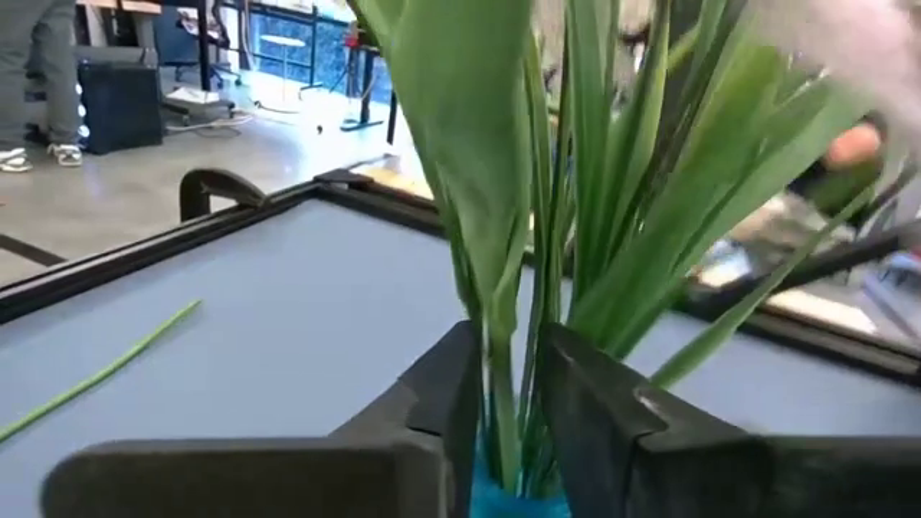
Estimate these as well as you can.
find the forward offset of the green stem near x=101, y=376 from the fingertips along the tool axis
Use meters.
0.148 meters in the pointing direction.

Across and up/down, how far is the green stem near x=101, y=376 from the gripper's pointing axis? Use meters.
You'd move 0.237 meters left and 0.108 meters down.

